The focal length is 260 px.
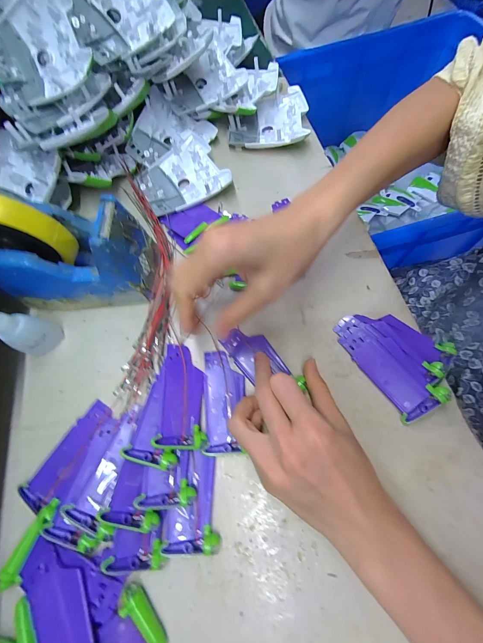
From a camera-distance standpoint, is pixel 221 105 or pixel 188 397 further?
pixel 221 105

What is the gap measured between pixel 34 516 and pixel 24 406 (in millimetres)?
94

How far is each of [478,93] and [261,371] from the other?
28.2 centimetres

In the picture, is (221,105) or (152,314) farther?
(221,105)

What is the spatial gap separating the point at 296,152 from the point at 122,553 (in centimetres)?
45.7

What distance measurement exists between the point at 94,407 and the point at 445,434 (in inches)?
12.28

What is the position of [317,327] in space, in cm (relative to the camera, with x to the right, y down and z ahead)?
(7.6, 0.5, 26.7)

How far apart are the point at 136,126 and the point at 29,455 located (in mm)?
398

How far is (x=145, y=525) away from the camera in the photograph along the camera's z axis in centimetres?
20.2

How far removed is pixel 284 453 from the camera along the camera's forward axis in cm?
17.8

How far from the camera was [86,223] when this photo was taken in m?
0.260

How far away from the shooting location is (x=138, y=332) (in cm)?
27.3

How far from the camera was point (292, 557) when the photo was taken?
20.8 cm

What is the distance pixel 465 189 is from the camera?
23.7 centimetres

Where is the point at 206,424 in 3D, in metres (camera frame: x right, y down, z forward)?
(-0.032, 0.090, 0.236)

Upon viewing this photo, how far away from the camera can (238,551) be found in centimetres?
21.1

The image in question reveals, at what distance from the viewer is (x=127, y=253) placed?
238 mm

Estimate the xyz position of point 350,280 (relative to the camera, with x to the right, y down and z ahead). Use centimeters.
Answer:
(11.7, -4.5, 28.3)

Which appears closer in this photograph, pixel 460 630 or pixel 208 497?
pixel 460 630

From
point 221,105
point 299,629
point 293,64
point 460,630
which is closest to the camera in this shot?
point 460,630

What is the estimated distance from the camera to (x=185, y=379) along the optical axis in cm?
24.7

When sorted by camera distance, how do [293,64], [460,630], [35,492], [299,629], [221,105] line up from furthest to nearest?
1. [293,64]
2. [221,105]
3. [35,492]
4. [299,629]
5. [460,630]

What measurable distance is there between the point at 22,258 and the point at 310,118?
0.755 meters
